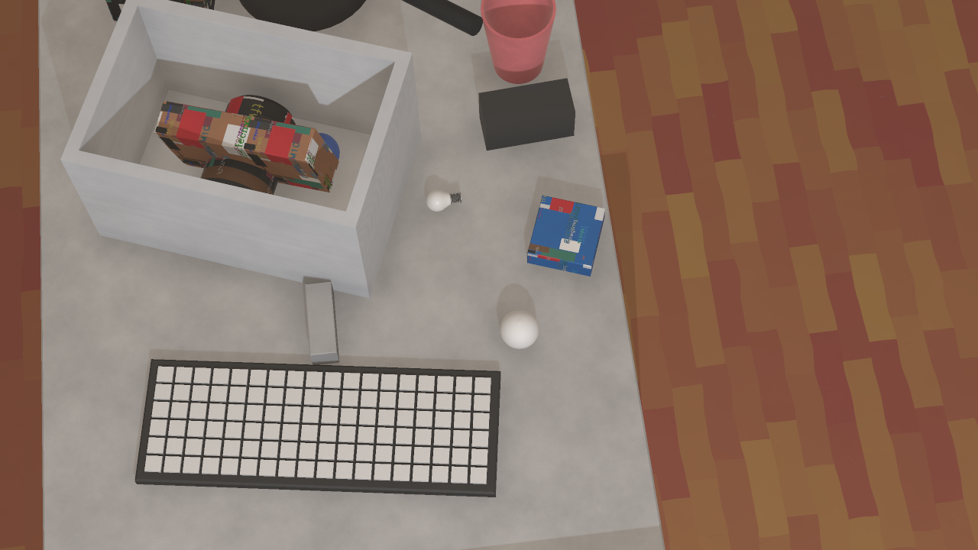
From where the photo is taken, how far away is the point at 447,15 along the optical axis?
176.2 cm

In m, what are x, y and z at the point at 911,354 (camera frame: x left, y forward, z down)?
(-0.612, 2.435, 0.115)

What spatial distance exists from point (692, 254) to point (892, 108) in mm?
407

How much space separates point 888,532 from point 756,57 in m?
0.779

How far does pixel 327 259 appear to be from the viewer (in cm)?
169.0

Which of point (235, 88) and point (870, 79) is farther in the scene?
point (870, 79)

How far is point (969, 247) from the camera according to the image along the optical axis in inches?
98.58

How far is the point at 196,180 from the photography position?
1.625m

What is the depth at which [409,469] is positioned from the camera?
166.1 cm

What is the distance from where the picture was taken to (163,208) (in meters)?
1.680

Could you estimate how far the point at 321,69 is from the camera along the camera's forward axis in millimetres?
1731

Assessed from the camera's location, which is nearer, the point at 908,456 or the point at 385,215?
the point at 385,215

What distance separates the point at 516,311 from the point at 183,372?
0.343 m

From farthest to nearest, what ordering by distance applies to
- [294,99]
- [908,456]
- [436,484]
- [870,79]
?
[870,79], [908,456], [294,99], [436,484]

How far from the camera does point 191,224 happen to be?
169.9 cm

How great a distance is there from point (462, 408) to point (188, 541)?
0.984 feet

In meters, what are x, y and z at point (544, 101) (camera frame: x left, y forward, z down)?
(-0.059, 1.791, -0.184)
